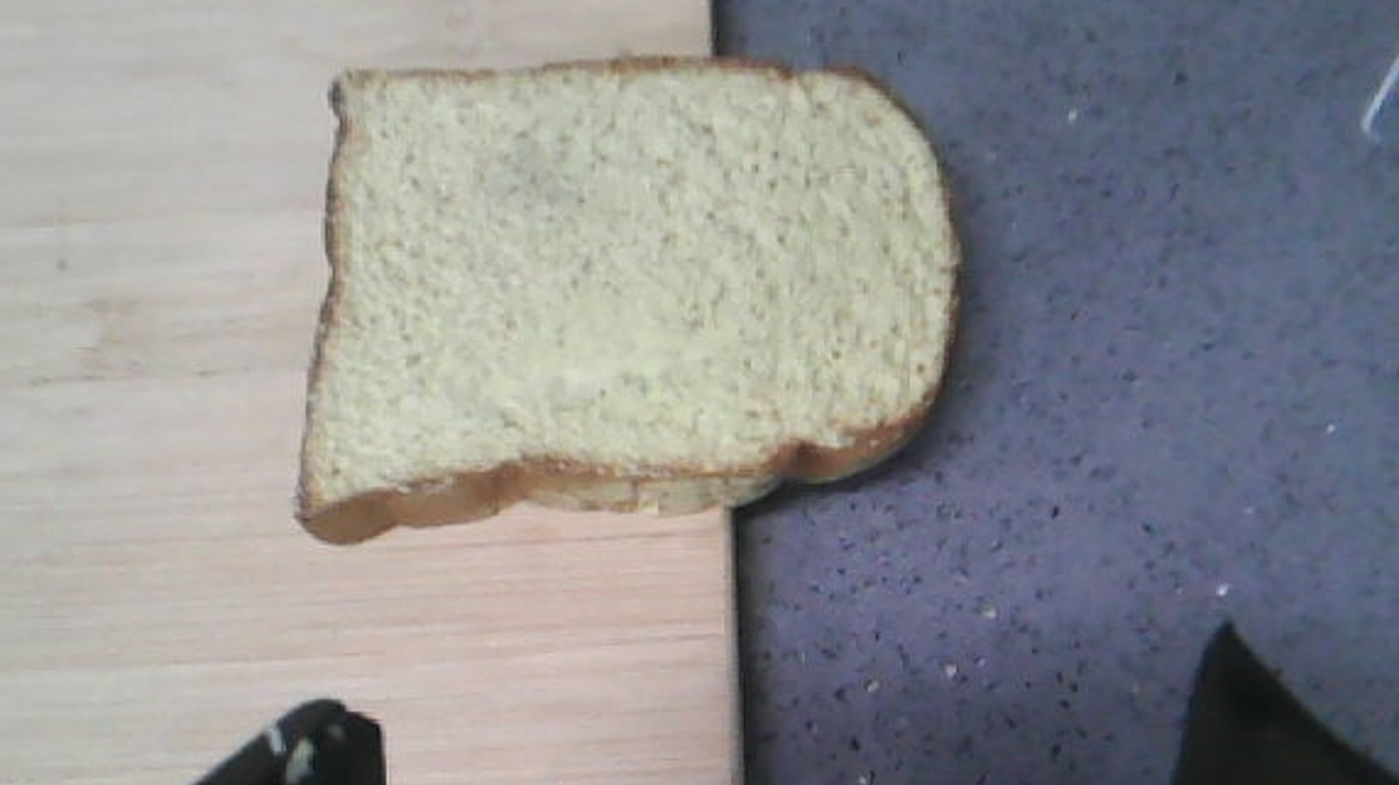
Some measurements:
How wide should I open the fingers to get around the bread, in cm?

I'd say 13.9cm.

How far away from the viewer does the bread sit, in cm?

The depth is 26.8cm.

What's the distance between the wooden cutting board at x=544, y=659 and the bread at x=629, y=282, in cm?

I'd say 8.4cm.

